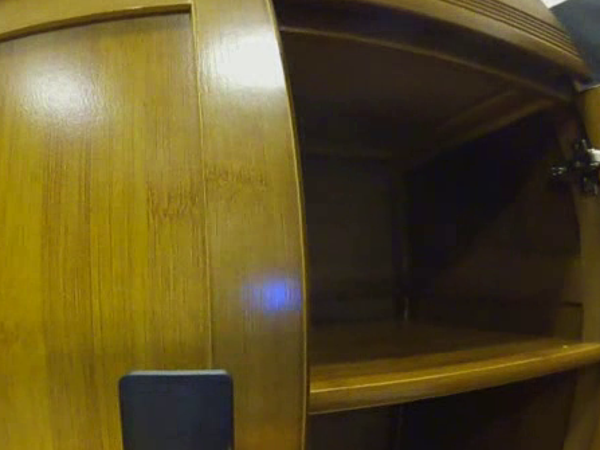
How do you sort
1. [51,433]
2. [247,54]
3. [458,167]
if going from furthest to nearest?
[458,167]
[247,54]
[51,433]

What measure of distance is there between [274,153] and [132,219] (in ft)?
0.193

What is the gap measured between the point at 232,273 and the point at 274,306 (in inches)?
0.77

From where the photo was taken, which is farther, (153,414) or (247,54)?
(247,54)

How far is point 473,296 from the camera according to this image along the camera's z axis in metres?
0.460

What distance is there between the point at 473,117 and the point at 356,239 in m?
0.268

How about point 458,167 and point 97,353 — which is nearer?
point 97,353

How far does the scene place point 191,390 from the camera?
0.356 ft

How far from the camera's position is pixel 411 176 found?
0.599 m

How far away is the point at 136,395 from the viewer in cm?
10.3

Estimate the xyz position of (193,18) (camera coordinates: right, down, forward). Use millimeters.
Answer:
(-37, -103, 163)

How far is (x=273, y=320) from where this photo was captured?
145mm

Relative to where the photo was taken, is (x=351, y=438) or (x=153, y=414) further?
(x=351, y=438)

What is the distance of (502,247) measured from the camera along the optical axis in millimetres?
414

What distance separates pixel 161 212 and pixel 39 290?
2.24 inches

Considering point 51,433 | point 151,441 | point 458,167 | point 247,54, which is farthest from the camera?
point 458,167

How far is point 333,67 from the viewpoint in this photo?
287 mm

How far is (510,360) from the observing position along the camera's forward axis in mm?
250

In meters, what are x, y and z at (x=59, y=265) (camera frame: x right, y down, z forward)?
(-0.087, 0.014, 0.138)

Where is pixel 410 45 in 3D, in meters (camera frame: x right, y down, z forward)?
(0.078, -0.132, 0.251)

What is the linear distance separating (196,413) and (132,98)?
130 mm

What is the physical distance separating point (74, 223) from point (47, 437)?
97 millimetres

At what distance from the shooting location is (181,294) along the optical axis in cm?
14.6
